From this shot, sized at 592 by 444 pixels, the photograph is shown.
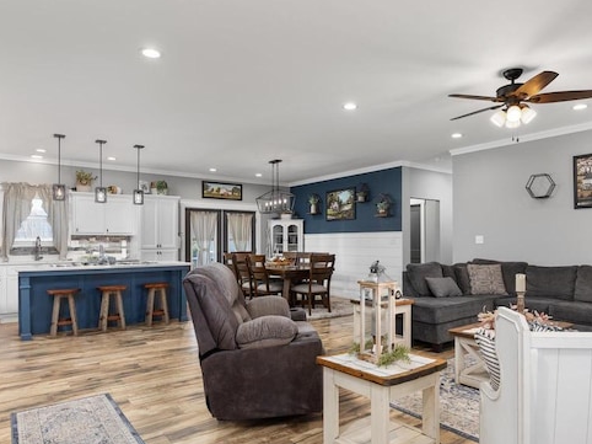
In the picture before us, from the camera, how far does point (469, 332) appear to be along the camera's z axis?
11.2ft

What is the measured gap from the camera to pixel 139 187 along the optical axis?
8340 millimetres

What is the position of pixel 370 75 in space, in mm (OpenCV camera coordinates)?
(658, -1270, 3740)

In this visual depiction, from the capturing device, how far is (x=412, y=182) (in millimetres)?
7850

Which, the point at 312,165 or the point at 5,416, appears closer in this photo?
the point at 5,416

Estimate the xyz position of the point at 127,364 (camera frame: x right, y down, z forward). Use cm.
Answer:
(-167, 142, 421)

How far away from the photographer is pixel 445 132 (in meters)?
5.63

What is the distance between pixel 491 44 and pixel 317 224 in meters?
6.75

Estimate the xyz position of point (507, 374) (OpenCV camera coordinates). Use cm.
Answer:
(79, 57, 148)

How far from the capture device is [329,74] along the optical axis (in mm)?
3733

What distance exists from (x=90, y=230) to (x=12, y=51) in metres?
4.68

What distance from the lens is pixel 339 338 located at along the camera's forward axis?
16.8 ft

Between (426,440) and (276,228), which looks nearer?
(426,440)

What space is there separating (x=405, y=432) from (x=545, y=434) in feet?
3.20

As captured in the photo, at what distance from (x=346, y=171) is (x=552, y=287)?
4584 mm

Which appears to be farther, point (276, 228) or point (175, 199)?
point (276, 228)

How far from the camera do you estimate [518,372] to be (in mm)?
1365

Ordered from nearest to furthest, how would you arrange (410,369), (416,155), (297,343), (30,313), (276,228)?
(410,369)
(297,343)
(30,313)
(416,155)
(276,228)

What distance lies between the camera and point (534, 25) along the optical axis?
280cm

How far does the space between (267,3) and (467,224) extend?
508cm

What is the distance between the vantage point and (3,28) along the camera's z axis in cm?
307

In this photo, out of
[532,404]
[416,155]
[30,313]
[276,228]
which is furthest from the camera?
[276,228]

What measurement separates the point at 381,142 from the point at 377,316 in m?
4.44
